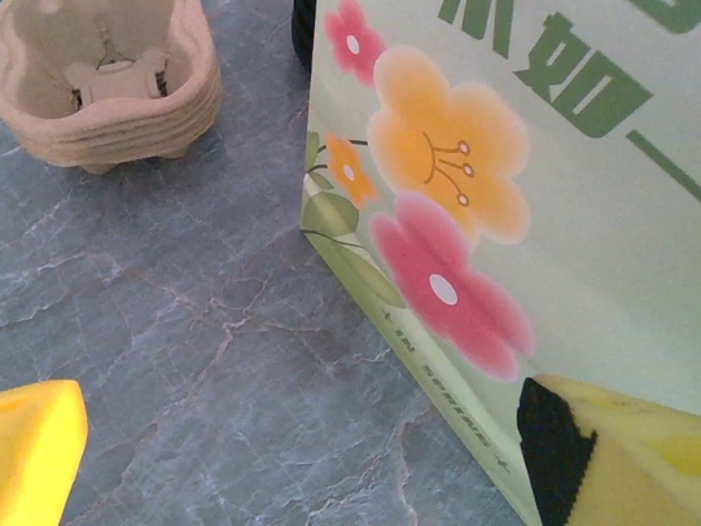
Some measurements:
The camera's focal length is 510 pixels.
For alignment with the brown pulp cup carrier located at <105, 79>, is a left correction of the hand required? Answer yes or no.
yes
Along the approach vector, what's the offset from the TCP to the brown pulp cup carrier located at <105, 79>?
Approximately 21.9 cm.
